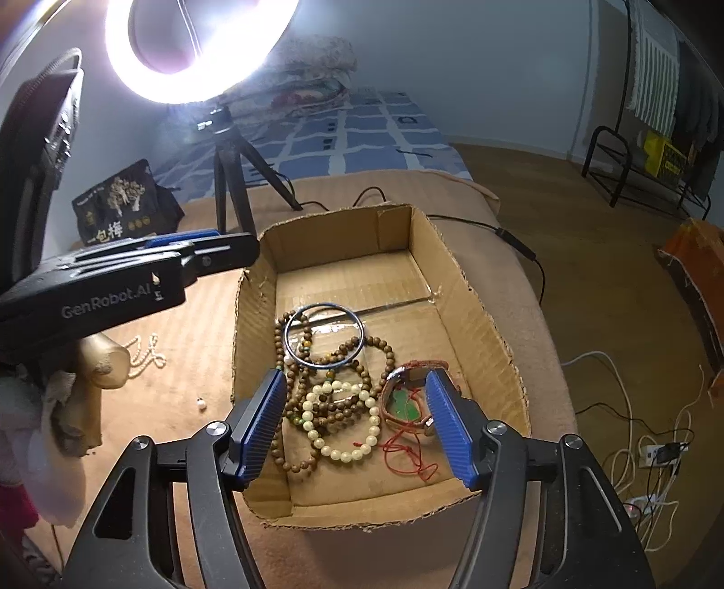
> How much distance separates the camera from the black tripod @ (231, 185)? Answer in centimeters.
About 27.6 cm.
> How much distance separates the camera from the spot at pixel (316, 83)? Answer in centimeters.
About 74.4 cm.
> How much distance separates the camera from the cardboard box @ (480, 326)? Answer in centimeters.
About 18.8 cm.
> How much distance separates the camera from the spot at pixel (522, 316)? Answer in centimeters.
About 25.5 cm.
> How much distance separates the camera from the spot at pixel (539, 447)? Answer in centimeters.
About 6.5 cm.
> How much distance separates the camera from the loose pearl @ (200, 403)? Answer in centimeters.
About 21.4 cm.
